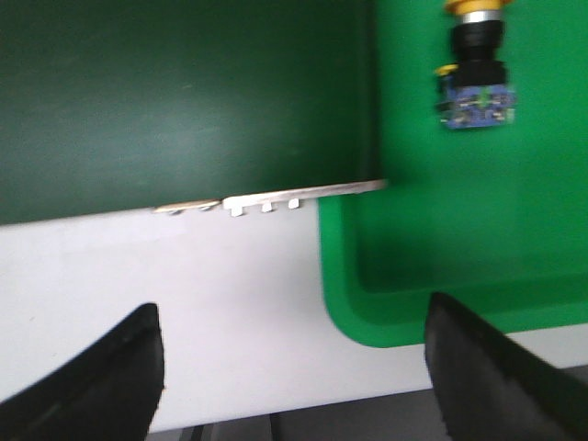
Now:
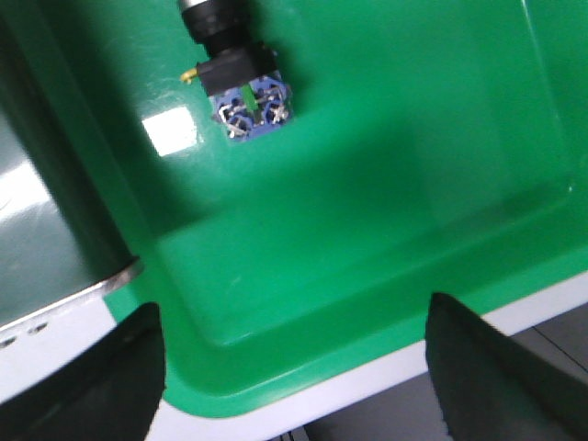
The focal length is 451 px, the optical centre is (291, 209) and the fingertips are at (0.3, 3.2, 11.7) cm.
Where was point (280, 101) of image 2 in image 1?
[504, 106]
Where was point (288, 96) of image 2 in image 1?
[512, 104]
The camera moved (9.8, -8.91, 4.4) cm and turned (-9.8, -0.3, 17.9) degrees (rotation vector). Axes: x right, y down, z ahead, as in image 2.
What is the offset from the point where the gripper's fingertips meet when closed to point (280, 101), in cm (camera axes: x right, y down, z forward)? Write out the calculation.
Match in image 1: (504, 106)
Lens distortion: small
Without the rotation = (504, 106) rotated by (9.8, 0.3, -17.9) degrees = (464, -46)
Disparity in x = 464 − 280 = 184 px
Pixels from centre = 464 − 291 = 173 px
Depth = (focal length × move right − pixels from centre × move ahead) / disparity = (451 × 9.8 − 173 × 4.4) / 184 = (4419.8 − 761.2) / 184 = 3658.6 / 184 = 19.9 cm
Right of the camera = (x − centre x) × depth / focal length = (280 − 291) × 19.9 / 451 = -0.5 cm
Down from the camera = (y − centre y) × depth / focal length = (101 − 209) × 19.9 / 451 = -4.8 cm
Offset = (right, down, depth) − fingertips = (-0.5, -4.8, 19.9) − (0.3, 3.2, 11.7) = (-0.8, -8.0, 8.2) cm
Between the fingers? no
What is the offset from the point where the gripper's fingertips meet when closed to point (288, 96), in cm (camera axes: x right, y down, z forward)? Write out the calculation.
Match in image 1: (512, 104)
Lens distortion: small
Without the rotation = (512, 104) rotated by (9.8, 0.3, -17.9) degrees = (472, -51)
Disparity in x = 472 − 288 = 184 px
Pixels from centre = 472 − 291 = 181 px
Depth = (focal length × move right − pixels from centre × move ahead) / disparity = (451 × 9.8 − 181 × 4.4) / 184 = (4419.8 − 796.4) / 184 = 3623.4 / 184 = 19.7 cm
Right of the camera = (x − centre x) × depth / focal length = (288 − 291) × 19.7 / 451 = -0.1 cm
Down from the camera = (y − centre y) × depth / focal length = (96 − 209) × 19.7 / 451 = -4.9 cm
Offset = (right, down, depth) − fingertips = (-0.1, -4.9, 19.7) − (0.3, 3.2, 11.7) = (-0.4, -8.1, 8.0) cm
Between the fingers? no
